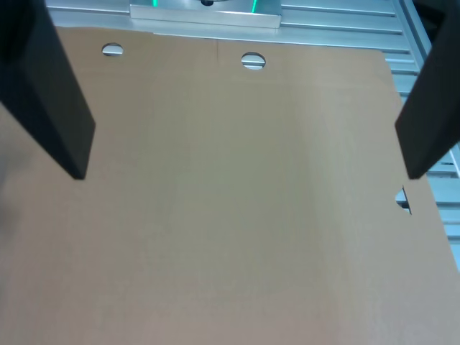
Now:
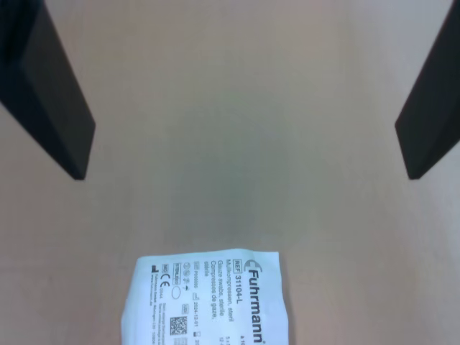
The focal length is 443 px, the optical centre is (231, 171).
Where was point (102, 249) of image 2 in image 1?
out of view
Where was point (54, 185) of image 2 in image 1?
[63, 306]
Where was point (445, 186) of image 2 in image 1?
[367, 308]
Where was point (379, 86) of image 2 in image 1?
[321, 220]
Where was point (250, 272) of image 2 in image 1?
out of view
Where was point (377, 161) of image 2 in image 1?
[316, 286]
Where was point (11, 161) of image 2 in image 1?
[30, 285]
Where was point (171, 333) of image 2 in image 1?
out of view
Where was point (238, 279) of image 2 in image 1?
out of view
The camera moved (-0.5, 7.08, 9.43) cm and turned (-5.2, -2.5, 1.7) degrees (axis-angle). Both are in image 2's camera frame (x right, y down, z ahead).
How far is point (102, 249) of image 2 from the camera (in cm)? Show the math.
Same point in image 1: out of view, so can't triangulate
Depth by eye: about 25.9 cm
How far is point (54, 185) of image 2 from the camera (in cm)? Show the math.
Same point in image 1: (63, 306)
Lens distortion: small
With the camera's turn undone = (63, 306) rotated by (5.2, 2.5, -1.7) degrees = (92, 266)
Disparity in y = 266 - 185 = 81 px
Pixels from centre = 266 - 171 = 95 px
Depth = (focal length * move down - pixels from centre * move ahead) / disparity = (443 * 7.08 - 95 * 9.43) / 81 = (3136.44 - 895.85) / 81 = 2240.59 / 81 = 27.7 cm
